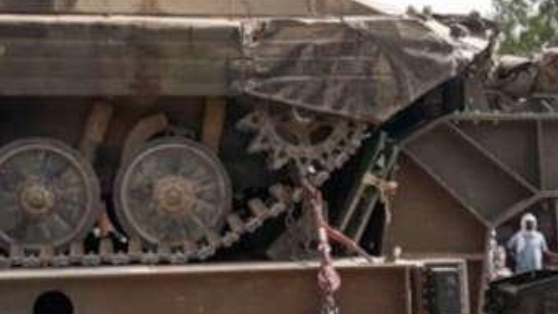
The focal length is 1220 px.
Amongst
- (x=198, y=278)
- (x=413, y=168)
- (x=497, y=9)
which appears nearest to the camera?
(x=198, y=278)

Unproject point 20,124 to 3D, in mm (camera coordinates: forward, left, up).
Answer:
(6766, 1432, 182)

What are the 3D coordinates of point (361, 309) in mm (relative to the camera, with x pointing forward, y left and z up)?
(6438, -435, -809)

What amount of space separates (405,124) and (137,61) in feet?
6.41

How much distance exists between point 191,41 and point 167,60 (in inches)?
6.6

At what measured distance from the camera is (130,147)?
22.3ft

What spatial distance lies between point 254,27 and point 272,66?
243 mm

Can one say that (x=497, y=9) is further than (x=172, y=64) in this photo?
Yes

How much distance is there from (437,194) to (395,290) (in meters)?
1.13

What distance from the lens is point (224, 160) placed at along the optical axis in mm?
7031

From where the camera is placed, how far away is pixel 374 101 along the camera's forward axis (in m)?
6.67

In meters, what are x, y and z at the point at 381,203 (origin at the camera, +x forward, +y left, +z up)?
(7.04, -0.59, -0.27)

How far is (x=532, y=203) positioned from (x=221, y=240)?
6.66 feet

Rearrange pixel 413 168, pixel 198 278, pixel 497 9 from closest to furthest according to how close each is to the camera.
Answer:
pixel 198 278 < pixel 413 168 < pixel 497 9

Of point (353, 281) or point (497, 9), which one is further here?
point (497, 9)

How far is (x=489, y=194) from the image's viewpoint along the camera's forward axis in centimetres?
748

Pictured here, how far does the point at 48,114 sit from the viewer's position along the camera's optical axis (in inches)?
267

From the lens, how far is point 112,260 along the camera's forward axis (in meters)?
6.35

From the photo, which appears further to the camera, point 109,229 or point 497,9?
point 497,9

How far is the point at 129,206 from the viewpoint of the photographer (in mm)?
6528

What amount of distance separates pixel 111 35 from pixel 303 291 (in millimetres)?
1682

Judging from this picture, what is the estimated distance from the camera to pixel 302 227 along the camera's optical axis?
6.80 metres

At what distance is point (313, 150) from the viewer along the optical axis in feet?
21.9
